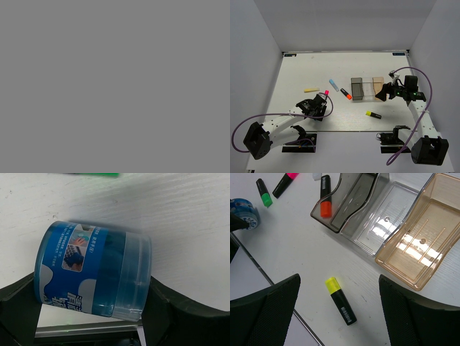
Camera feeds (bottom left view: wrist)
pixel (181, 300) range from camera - 8.8cm.
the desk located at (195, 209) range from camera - 14.6cm.
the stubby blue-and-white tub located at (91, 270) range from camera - 10.7cm.
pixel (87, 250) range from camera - 11.0cm.
